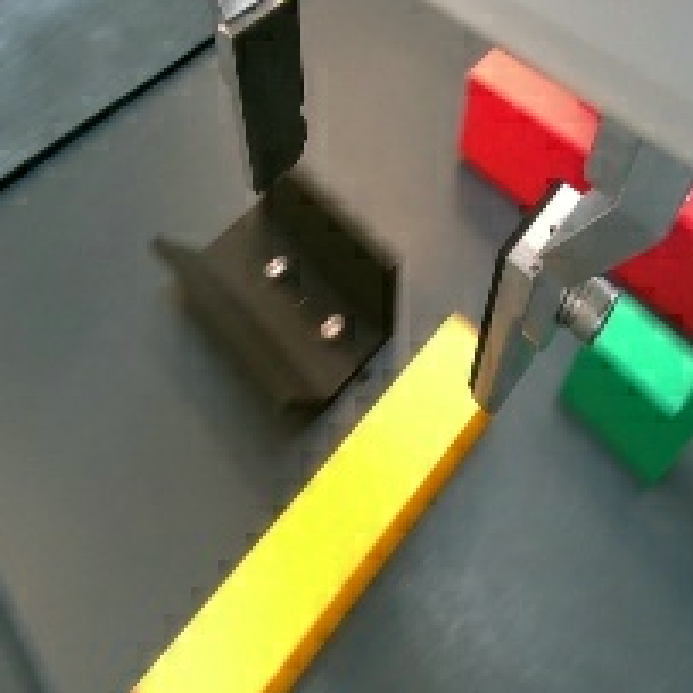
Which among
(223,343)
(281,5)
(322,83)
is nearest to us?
(281,5)

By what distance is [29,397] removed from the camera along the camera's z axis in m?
0.31

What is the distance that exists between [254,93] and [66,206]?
0.919 feet

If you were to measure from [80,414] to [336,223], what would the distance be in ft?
0.56

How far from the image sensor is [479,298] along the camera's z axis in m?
0.34

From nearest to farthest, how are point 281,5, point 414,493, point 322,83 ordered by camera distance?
point 281,5 → point 414,493 → point 322,83

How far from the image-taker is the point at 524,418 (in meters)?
0.30

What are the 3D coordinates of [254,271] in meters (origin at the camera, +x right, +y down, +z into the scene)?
(-0.059, -0.036, 0.342)

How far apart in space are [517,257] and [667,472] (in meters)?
0.22

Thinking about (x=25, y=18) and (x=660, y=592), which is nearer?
(x=660, y=592)

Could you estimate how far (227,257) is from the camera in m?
0.35

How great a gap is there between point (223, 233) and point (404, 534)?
19.1cm

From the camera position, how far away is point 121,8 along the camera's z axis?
42.3cm

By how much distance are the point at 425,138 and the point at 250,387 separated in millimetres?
200

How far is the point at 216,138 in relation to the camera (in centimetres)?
40.9

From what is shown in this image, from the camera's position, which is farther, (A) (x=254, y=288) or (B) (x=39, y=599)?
(A) (x=254, y=288)

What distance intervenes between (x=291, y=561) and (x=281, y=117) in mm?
138

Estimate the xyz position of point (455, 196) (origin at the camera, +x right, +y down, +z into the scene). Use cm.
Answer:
(7.7, -7.9, 37.7)

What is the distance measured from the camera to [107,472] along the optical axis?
0.29 m

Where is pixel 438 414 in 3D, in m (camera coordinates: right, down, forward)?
(0.045, 0.025, 0.260)

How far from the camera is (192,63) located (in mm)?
452

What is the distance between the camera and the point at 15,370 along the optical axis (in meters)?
0.32

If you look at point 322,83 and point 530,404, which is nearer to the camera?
point 530,404
